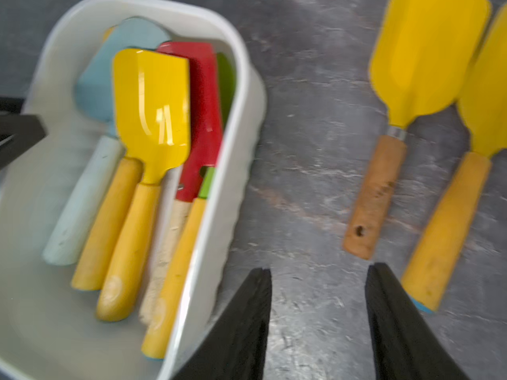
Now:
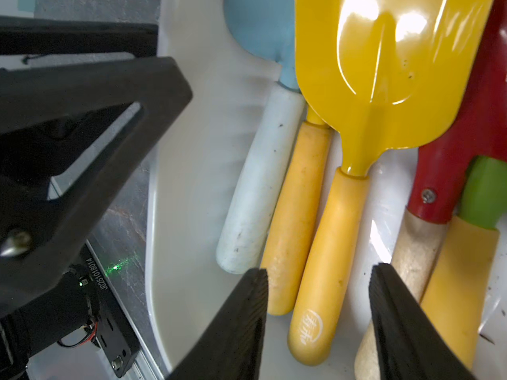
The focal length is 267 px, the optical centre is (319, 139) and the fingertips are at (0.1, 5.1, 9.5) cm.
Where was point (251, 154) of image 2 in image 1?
[81, 178]
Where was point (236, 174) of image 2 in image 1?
[68, 194]
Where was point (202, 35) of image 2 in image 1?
[54, 106]
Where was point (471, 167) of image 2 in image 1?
[204, 172]
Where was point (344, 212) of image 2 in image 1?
[142, 207]
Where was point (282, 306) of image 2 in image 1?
[93, 281]
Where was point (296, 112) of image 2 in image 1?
[117, 149]
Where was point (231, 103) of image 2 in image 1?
[71, 145]
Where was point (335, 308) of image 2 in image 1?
[133, 271]
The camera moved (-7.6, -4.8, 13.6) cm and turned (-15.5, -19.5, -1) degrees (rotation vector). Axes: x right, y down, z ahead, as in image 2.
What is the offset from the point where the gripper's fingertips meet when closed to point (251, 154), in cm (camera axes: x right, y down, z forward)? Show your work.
In image 1: (81, 178)
Lens distortion: small
Corrected for the turn = (81, 178) rotated by (15.5, 19.5, 1) degrees = (210, 101)
Disparity in y = 101 - 154 = -53 px
Pixels from centre = 101 - 139 = -38 px
Depth = (focal length · move down - pixels from centre · move ahead) / disparity = (267 · (-4.8) - (-38) · 13.6) / (-53) = (-1281.6 - (-516.8)) / (-53) = -764.8 / (-53) = 14.4 cm
Right of the camera = (x - centre x) · depth / focal length = (251 - 319) · 14.4 / 267 = -3.7 cm
Down from the camera = (y - centre y) · depth / focal length = (154 - 139) · 14.4 / 267 = 0.8 cm
From the fingertips = (right, down, depth) - fingertips = (-3.7, 0.8, 14.4) - (0.1, 5.1, 9.5) = (-3.8, -4.3, 4.9) cm
Between the fingers? no
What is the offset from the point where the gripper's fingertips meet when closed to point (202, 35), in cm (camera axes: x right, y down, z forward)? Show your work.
In image 1: (54, 106)
Lens distortion: small, but non-square pixels can throw off triangulation
Estimated depth ≈ 11.6 cm
Right of the camera ≈ -5.1 cm
Down from the camera ≈ -4.2 cm
From the fingertips = (right, down, depth) - fingertips = (-5.1, -4.2, 11.6) - (0.1, 5.1, 9.5) = (-5.2, -9.3, 2.1) cm
Between the fingers? no
